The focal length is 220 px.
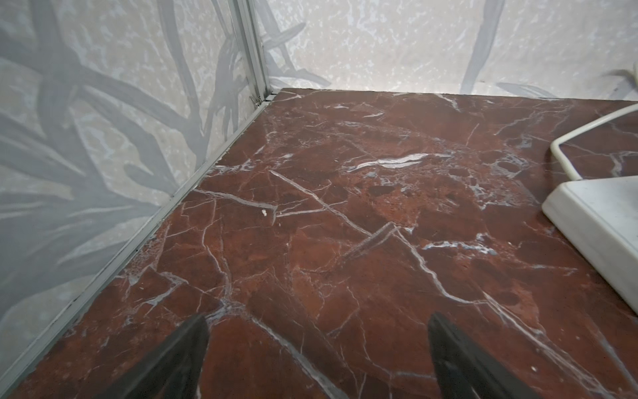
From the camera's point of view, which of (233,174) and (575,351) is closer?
(575,351)

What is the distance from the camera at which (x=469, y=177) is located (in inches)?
9.34

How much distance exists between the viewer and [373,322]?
15.2cm

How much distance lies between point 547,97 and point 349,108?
12.80 inches

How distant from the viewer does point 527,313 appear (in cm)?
14.9

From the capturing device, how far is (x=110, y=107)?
243 millimetres

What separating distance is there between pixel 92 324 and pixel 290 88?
40.8 cm

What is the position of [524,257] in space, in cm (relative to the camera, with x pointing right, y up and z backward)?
(16.2, -4.3, -17.5)

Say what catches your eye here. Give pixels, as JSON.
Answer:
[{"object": "white strip", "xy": [600, 221]}]

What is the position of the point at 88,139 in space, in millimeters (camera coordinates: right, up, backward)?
(-235, 57, -229)

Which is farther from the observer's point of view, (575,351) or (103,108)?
(103,108)

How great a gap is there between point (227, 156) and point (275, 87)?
0.845 feet

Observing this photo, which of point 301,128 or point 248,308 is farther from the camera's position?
point 301,128

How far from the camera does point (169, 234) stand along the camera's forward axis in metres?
0.217

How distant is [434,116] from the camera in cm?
32.5

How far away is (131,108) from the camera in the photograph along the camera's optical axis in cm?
26.4

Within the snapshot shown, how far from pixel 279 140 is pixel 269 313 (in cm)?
21.7

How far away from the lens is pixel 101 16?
8.93 inches
